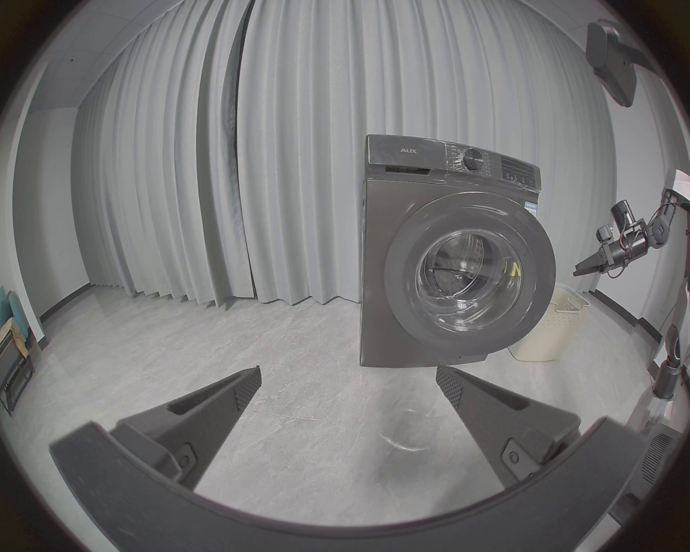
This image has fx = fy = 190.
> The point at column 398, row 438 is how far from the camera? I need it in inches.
18.5 inches
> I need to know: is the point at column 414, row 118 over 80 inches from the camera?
no
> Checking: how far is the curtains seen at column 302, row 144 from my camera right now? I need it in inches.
34.3 inches
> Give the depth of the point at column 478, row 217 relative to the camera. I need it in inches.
18.6 inches
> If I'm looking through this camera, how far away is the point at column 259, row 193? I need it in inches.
38.9 inches
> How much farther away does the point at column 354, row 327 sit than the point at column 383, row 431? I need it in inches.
20.7 inches
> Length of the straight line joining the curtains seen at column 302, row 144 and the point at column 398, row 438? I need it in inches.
53.7 inches
